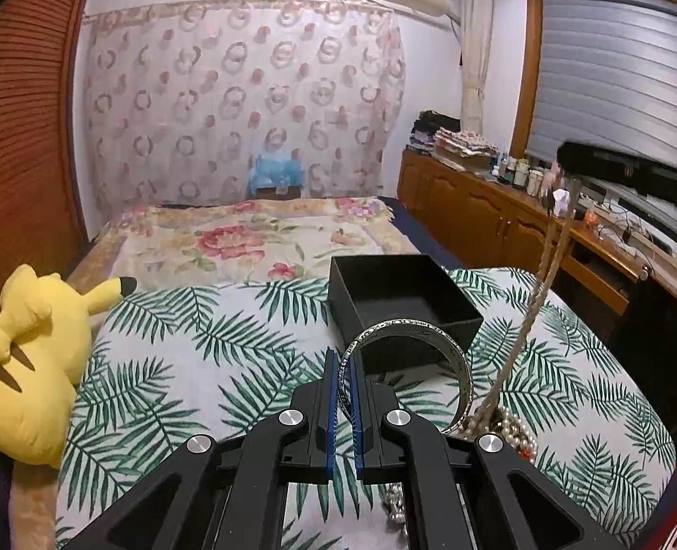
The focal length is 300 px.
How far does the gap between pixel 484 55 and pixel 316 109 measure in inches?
52.70

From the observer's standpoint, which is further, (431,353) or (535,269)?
(535,269)

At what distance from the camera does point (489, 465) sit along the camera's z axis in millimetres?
54

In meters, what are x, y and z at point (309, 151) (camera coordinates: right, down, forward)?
(-0.210, -0.884, 1.987)

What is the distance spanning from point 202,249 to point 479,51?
2.237 m

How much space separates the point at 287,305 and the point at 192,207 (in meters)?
1.208

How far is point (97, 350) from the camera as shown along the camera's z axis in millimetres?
234

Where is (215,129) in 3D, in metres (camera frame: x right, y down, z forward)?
(-0.822, -0.977, 1.688)

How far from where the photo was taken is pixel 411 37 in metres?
1.661

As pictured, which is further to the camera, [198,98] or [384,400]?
[198,98]

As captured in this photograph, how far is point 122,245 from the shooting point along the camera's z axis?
899mm

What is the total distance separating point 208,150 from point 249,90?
0.489 meters

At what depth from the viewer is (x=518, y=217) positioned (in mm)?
1280

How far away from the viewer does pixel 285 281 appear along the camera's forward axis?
37.4 centimetres

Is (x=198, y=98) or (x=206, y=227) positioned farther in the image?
(x=198, y=98)

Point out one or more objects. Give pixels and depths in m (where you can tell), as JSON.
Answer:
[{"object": "limp braided cord", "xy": [532, 305]}, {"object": "open black box", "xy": [401, 295], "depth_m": 0.374}]

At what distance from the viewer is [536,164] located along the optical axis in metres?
1.568

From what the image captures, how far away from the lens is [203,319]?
1.003 feet
